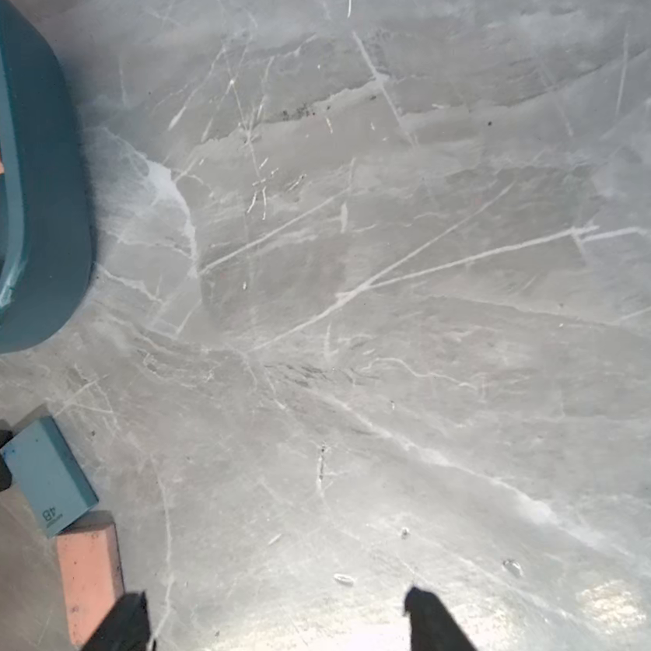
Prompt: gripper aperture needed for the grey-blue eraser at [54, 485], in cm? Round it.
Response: Looks like 3 cm.

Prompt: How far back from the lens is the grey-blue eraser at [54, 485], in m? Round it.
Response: It's 0.23 m away.

